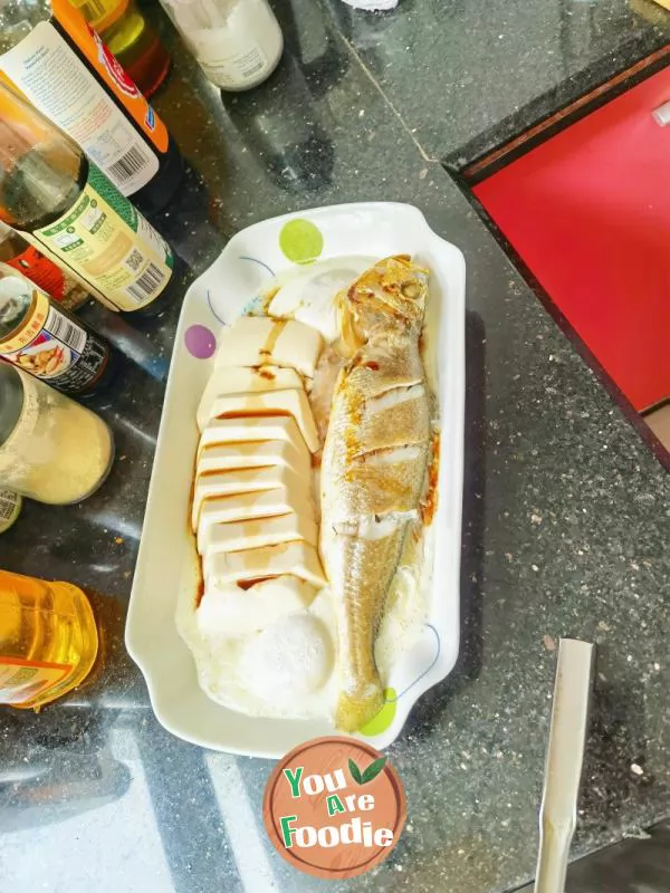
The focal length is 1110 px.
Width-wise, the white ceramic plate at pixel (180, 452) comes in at 168 mm.
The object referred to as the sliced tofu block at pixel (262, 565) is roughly 63 mm long.
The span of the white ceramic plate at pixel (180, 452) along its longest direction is 310 mm.
